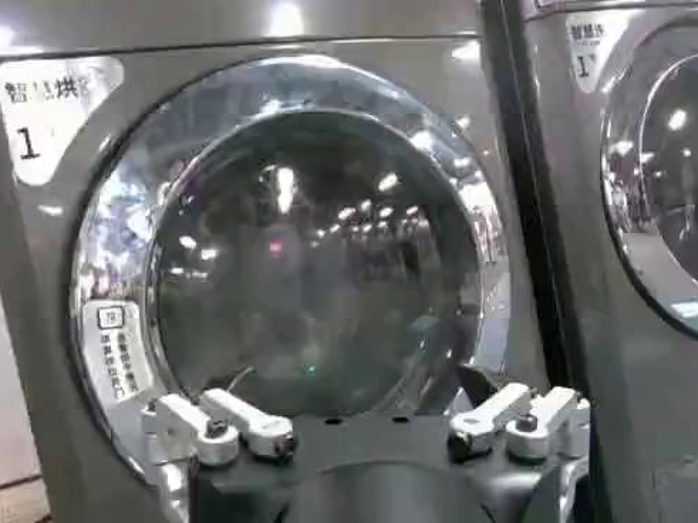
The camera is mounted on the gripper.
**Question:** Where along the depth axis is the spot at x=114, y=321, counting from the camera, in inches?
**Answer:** 19.2

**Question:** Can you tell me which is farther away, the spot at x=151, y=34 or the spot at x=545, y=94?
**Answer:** spot at x=545, y=94

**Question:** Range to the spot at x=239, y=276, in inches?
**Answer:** 22.2

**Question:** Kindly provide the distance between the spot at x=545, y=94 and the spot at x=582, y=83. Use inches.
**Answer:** 3.1

